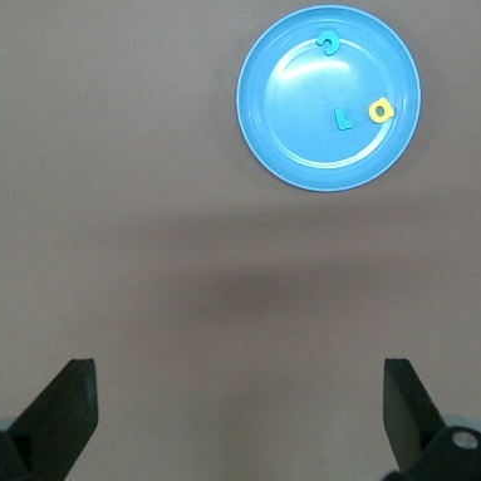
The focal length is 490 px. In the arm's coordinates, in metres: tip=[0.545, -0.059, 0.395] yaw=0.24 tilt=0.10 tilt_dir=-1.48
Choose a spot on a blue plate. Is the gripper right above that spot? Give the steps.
Blue plate: pixel (328, 84)
Spot straight below the gripper: (268, 175)
Gap right in the image ≈ 0.068 m
Gap up in the image ≈ 0.101 m
Image right, in the arm's axes = (cos(yaw), sin(yaw)) = (cos(0.24), sin(0.24)) = (0.971, 0.238)
Image up, in the arm's axes = (-sin(yaw), cos(yaw)) = (-0.238, 0.971)
Move = gap right × image right + gap up × image up = 0.068 × (0.971, 0.238) + 0.101 × (-0.238, 0.971) = (0.042, 0.114) m
Target = tip + move = (0.545, -0.059) + (0.042, 0.114) = (0.587, 0.055) m
Length of the move = √(0.042² + 0.114²) = 0.121 m
Lined up (within 0.02 m)? 0.121 ≥ 0.02, so no
